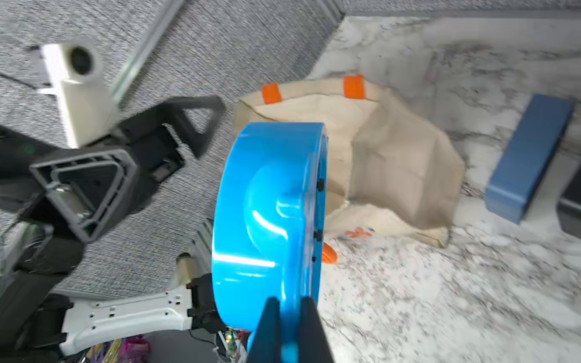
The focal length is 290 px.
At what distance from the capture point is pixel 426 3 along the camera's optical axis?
624mm

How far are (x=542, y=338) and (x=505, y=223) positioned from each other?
0.441ft

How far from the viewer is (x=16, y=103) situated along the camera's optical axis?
0.587 meters

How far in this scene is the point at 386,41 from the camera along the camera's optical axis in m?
0.699

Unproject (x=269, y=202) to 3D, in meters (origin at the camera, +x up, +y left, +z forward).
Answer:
(-0.006, 0.007, 0.101)

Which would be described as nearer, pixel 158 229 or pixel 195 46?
pixel 195 46

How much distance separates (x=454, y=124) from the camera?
20.54 inches

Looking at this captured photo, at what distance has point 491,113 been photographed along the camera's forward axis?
0.486 metres

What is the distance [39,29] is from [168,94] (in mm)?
270

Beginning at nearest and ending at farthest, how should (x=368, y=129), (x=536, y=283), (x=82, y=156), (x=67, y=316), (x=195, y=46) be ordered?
1. (x=82, y=156)
2. (x=368, y=129)
3. (x=536, y=283)
4. (x=67, y=316)
5. (x=195, y=46)

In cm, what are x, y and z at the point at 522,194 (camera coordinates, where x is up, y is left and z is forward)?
(-1.3, -27.2, 33.6)

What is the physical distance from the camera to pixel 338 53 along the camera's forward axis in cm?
79.8

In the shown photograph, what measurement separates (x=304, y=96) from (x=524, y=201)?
0.318 meters

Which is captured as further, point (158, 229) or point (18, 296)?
point (158, 229)

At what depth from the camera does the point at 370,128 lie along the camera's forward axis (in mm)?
333

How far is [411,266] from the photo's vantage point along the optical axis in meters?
0.487

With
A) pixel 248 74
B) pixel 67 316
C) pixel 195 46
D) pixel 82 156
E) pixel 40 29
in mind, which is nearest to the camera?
pixel 82 156

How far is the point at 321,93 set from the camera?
0.430 metres

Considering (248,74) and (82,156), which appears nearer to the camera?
(82,156)

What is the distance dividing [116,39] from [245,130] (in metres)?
0.696

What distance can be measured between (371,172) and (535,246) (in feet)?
0.847

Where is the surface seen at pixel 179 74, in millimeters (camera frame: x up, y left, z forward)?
(263, 292, 729)

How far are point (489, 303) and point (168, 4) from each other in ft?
2.698
